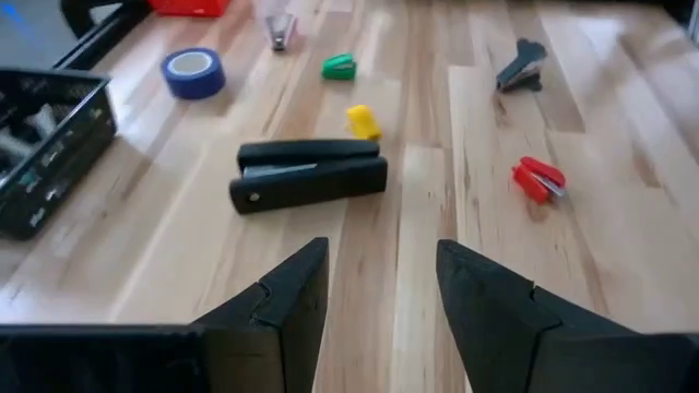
Suppose the blue tape roll stays put and the red stapler gets nudged toward it. Seen from the camera, does the red stapler slide left or right? Answer: Left
Taking x to grow rightward, would the offset dx = x_object - x_centre for the red stapler be negative or positive? Answer: Positive
If I push the blue tape roll from its right side, will it move away from the centre or toward the centre of the photo? Answer: Away from the centre
